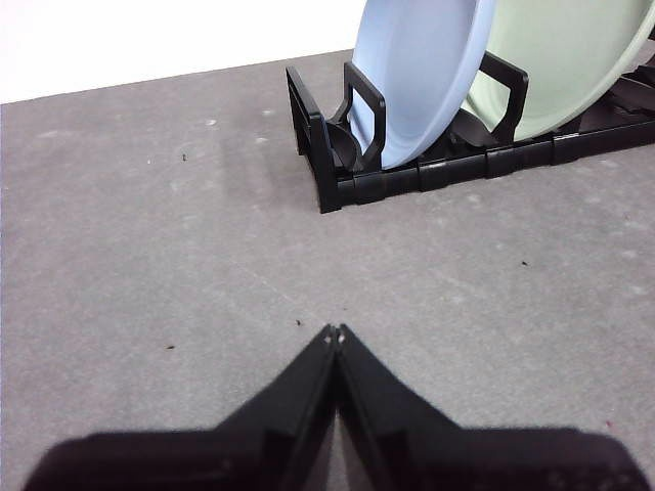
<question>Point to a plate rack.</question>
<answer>(348,153)</answer>
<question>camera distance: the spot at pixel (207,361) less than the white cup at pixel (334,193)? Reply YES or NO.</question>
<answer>Not in this picture.</answer>
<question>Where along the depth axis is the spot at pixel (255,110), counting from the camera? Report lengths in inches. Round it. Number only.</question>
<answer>21</answer>
